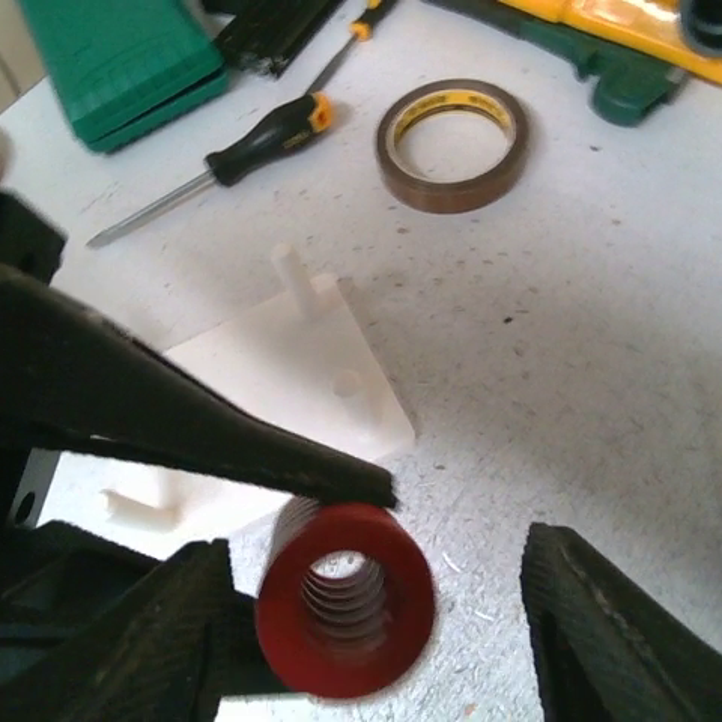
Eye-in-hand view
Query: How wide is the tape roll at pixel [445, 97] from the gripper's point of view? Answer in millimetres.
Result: around 94 mm
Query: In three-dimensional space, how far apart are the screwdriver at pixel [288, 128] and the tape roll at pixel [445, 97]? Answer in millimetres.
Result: around 109 mm
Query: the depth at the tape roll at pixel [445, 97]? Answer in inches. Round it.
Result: around 16 in
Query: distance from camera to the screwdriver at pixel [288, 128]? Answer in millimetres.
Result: around 392 mm
